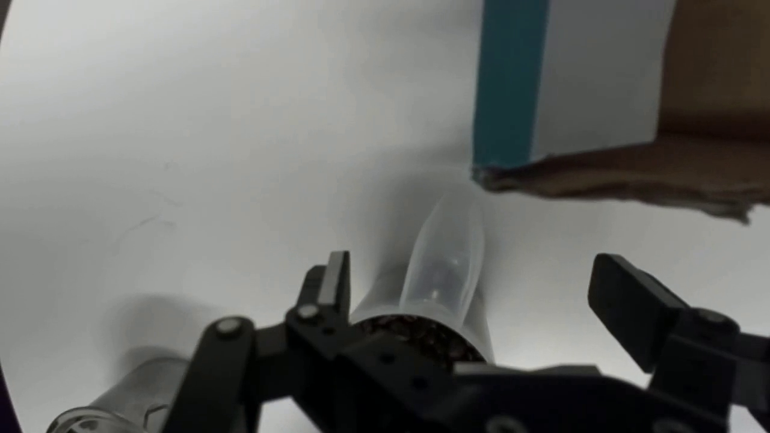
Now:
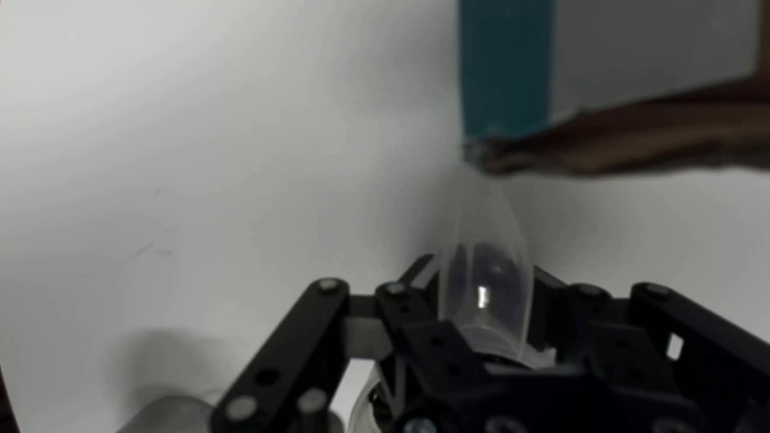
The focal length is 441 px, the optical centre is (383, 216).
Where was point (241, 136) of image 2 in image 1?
[246, 128]
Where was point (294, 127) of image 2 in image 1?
[295, 124]
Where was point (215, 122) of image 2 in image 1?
[223, 114]
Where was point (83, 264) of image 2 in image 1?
[87, 233]
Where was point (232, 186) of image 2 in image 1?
[234, 172]
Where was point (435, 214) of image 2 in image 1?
[412, 208]
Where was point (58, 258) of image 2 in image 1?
[62, 226]
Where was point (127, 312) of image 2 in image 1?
[126, 279]
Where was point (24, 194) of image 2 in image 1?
[33, 165]
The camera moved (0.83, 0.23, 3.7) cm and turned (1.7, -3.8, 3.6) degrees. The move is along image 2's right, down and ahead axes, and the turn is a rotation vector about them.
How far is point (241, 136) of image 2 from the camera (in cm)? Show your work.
In image 1: (246, 128)
Lens distortion: small
With the camera's turn undone = (246, 128) rotated by (-1.7, 3.8, -3.6) degrees = (273, 151)
Disparity in x = 273 − 241 = 32 px
Pixels from centre = 273 − 383 = -110 px
Depth = (focal length × move right − pixels from centre × move ahead) ÷ disparity = (441 × 0.83 − (-110) × 3.7) ÷ 32 = (366.03 − (-407)) ÷ 32 = 773.03 ÷ 32 = 24.2 cm
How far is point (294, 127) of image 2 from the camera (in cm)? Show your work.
In image 1: (295, 124)
Lens distortion: small
With the camera's turn undone = (295, 124) rotated by (-1.7, 3.8, -3.6) degrees = (320, 143)
Disparity in x = 320 − 294 = 26 px
Pixels from centre = 320 − 383 = -63 px
Depth = (focal length × move right − pixels from centre × move ahead) ÷ disparity = (441 × 0.83 − (-63) × 3.7) ÷ 26 = (366.03 − (-233.1)) ÷ 26 = 599.13 ÷ 26 = 23.0 cm
